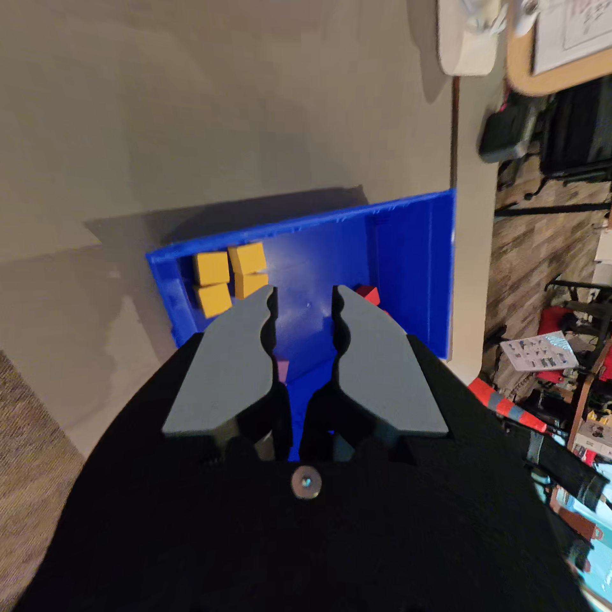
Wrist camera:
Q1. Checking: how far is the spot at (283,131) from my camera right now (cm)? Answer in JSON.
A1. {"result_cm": 25.7}

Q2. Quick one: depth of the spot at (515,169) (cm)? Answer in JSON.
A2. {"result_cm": 200.3}

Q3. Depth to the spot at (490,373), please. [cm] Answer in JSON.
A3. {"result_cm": 287.9}

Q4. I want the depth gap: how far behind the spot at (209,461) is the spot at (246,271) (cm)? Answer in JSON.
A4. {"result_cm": 17.6}

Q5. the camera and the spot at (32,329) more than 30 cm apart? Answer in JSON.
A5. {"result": false}

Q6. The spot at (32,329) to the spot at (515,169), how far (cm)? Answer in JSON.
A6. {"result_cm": 280.2}

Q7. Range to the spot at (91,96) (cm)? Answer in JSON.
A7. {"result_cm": 17.6}

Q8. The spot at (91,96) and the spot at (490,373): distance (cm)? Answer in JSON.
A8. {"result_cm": 360.7}

